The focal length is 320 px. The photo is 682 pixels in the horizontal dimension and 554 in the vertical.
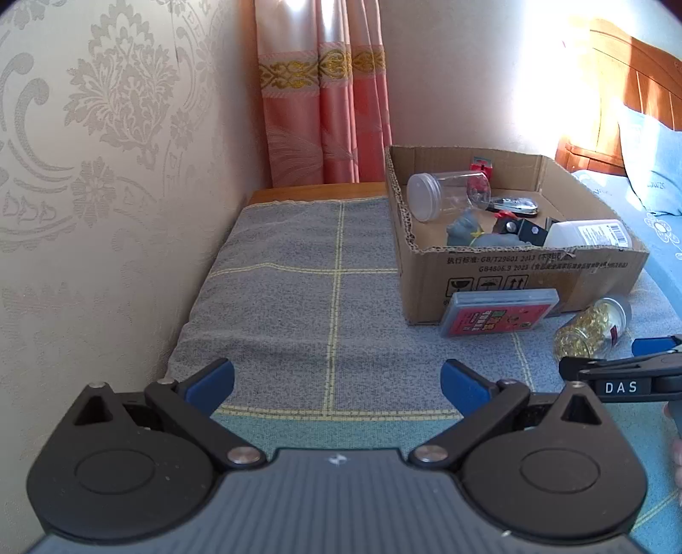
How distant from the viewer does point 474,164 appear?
0.356 meters

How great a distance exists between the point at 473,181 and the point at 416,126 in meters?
0.774

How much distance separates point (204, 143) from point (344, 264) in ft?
0.718

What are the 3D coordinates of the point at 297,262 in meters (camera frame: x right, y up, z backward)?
(-0.040, 0.024, -0.320)

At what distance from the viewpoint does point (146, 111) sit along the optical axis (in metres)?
0.207

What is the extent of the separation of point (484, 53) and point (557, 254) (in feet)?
3.295

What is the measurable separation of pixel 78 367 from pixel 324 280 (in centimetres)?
22.5

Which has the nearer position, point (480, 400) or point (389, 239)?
point (480, 400)

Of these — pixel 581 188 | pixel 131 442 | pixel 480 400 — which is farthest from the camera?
pixel 581 188

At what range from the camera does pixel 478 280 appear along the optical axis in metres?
0.216

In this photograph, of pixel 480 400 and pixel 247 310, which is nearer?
pixel 480 400

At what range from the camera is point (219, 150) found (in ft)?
1.196

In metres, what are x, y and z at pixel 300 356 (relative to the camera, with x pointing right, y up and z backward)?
(-0.028, -0.053, -0.235)

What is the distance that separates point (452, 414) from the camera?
19.3 centimetres

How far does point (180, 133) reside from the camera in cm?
27.0

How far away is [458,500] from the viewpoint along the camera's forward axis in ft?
0.147

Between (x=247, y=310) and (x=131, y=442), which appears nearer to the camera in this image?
(x=131, y=442)

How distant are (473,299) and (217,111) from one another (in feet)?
1.215

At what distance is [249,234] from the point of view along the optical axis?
1.183 feet

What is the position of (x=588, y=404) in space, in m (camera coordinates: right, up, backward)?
(0.073, -0.034, -0.066)

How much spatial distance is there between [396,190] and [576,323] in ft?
0.654

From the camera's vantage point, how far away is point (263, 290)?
283 mm

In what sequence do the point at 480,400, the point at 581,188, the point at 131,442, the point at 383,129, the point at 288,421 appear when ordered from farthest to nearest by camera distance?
the point at 383,129 → the point at 581,188 → the point at 288,421 → the point at 480,400 → the point at 131,442
